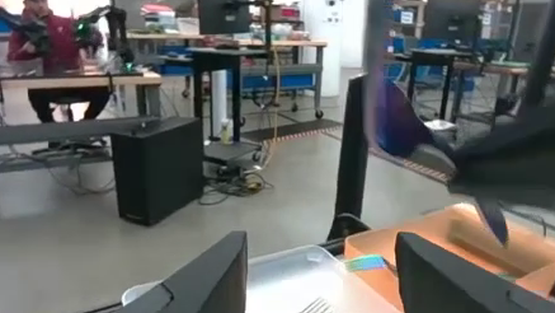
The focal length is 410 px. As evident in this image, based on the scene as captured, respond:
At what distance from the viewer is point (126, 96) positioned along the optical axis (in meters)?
3.352

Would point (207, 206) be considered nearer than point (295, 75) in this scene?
Yes

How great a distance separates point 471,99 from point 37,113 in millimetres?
4565

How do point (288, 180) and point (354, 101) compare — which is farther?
point (288, 180)

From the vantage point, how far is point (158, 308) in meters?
0.064

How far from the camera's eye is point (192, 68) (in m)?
3.429

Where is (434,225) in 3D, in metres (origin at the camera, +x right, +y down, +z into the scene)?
(0.263, 0.116, 0.676)

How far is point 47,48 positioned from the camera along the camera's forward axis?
2817 mm

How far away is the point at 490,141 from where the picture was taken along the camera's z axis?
0.149 m

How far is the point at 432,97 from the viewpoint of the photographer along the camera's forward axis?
5247 millimetres

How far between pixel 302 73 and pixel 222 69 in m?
1.928

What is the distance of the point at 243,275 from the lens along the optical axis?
0.094m

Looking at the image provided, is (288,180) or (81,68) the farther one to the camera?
(288,180)

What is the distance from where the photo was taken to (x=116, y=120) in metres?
2.745

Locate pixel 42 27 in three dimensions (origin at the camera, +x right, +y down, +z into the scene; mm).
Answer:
(-1568, -857, 2800)

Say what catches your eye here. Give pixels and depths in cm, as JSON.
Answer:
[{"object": "person", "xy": [50, 56], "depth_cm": 282.2}]

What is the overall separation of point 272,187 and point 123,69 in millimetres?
1368

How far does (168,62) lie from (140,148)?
49.98 inches
